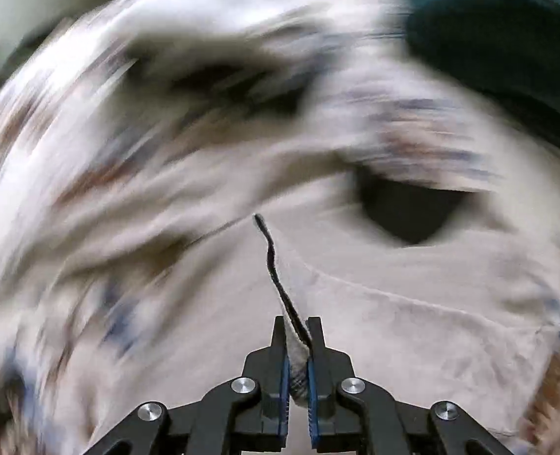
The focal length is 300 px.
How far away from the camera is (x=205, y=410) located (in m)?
0.061

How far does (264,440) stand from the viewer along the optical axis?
60 mm

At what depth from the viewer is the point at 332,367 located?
0.082 meters

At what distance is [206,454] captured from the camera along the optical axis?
0.157 ft

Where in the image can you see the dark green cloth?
(545, 61)

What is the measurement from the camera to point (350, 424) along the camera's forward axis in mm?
61

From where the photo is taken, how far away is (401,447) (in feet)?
0.152

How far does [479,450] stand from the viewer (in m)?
0.043

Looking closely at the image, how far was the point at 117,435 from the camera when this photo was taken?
0.161ft
